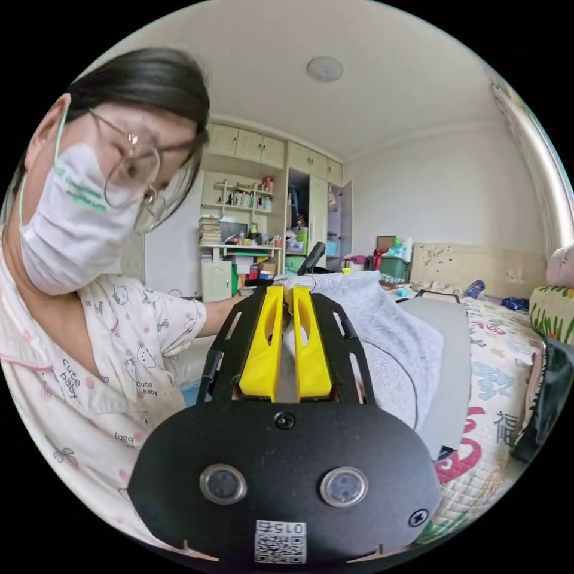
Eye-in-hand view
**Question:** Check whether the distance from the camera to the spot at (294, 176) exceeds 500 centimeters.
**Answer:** no

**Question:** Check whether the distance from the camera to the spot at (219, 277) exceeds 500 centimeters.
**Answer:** no

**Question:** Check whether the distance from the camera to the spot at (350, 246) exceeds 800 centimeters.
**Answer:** no

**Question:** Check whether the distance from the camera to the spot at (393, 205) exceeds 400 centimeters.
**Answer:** no

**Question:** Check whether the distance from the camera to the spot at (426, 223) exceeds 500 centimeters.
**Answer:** no

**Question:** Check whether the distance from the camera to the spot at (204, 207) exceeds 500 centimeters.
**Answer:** no

